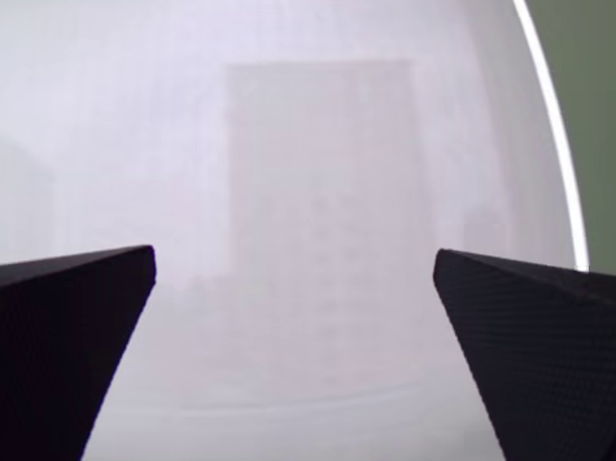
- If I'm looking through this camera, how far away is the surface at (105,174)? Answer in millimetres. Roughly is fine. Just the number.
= 634
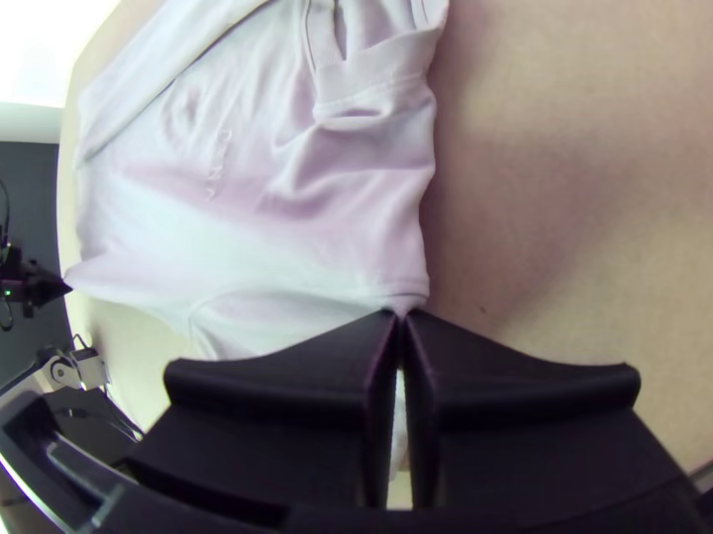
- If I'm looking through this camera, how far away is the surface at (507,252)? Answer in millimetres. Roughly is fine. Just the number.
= 151
